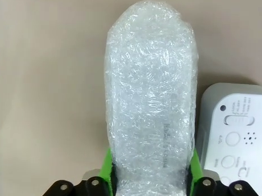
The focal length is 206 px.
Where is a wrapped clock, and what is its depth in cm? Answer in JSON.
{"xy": [151, 87], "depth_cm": 11.3}
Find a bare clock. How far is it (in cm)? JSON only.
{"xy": [242, 133], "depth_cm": 14.6}
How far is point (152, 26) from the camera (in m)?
0.11
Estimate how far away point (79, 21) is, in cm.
18.3
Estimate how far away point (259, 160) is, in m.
0.15
